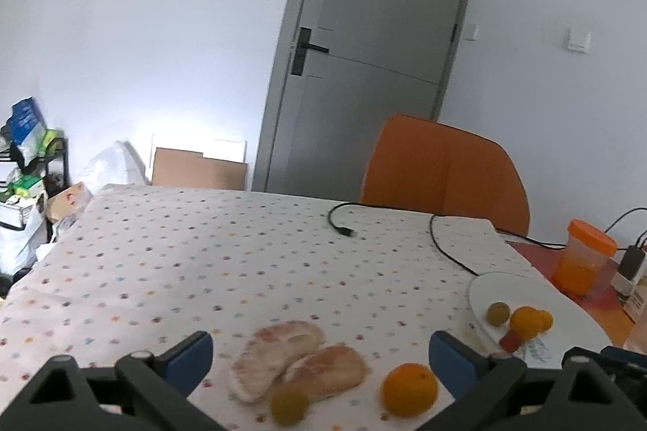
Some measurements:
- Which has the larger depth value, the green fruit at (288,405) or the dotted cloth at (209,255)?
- the dotted cloth
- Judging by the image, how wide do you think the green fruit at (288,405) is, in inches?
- ~1 in
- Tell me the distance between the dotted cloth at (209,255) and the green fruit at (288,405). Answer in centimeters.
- ~22 cm
